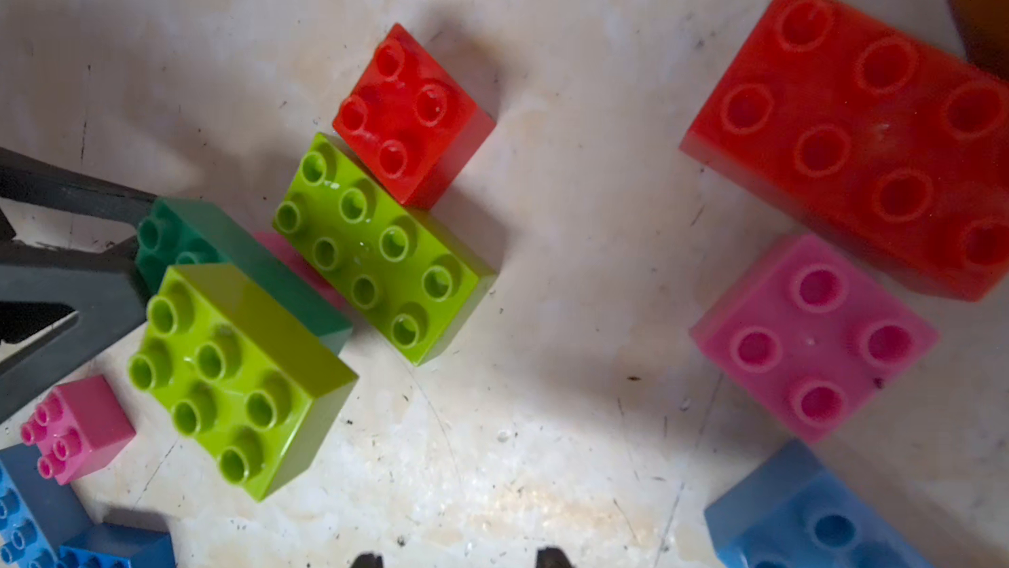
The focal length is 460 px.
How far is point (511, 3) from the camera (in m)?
0.129
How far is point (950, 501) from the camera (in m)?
0.110
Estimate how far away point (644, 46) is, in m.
0.119
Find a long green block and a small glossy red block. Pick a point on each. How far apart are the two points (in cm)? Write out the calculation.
Long green block: pixel (411, 277), depth: about 12.9 cm
Small glossy red block: pixel (411, 124), depth: about 12.4 cm
Offset across the image: about 3.8 cm
Depth offset = 12.9 - 12.4 = 0.5 cm
Straight-line distance = sqrt(offset across the image^2 + depth offset^2) = sqrt(3.8^2 + 0.5^2) = 3.8 cm
